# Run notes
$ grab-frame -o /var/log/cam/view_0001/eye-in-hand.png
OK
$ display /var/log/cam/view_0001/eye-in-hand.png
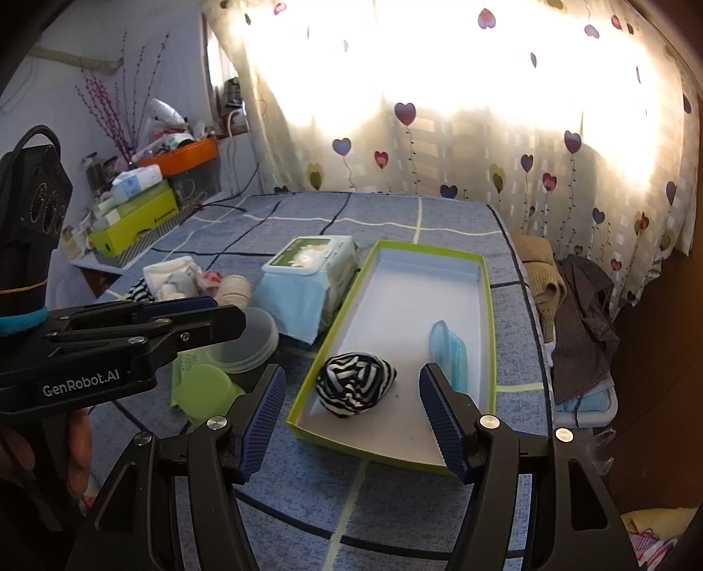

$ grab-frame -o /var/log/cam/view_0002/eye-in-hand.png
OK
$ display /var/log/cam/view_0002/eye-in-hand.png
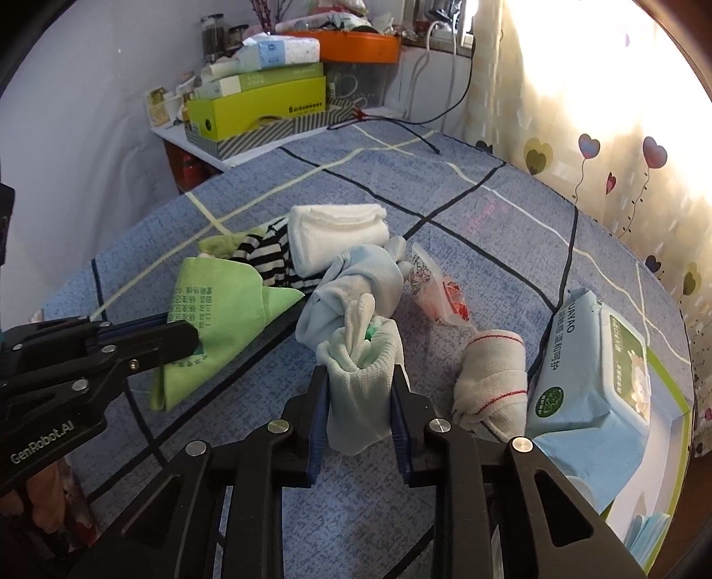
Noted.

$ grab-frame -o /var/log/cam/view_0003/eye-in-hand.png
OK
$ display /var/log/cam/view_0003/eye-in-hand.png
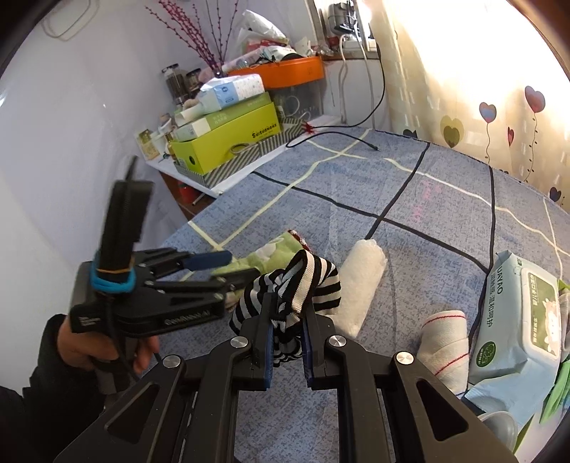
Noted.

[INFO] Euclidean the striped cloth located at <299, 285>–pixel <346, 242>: 17.4 centimetres.
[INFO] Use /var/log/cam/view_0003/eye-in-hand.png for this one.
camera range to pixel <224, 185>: 43.4 centimetres.
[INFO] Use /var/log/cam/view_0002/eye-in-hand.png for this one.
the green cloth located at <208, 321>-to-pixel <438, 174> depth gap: 21.8 centimetres.
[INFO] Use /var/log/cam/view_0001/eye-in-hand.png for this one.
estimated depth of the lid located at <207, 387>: 18.1 centimetres.
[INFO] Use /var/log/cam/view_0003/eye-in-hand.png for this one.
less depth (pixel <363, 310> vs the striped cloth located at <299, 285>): The striped cloth located at <299, 285>.
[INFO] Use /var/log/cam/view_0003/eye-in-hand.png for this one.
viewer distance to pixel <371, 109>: 53.0 centimetres.
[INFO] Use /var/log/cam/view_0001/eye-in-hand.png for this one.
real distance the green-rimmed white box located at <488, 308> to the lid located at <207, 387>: 28.1 centimetres.
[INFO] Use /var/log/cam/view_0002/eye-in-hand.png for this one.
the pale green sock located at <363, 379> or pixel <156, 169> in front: The pale green sock located at <363, 379>.
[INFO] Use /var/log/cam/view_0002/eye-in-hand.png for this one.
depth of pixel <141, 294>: 20.2 centimetres.
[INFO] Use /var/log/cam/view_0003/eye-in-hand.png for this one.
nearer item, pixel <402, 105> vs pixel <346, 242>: Pixel <346, 242>.
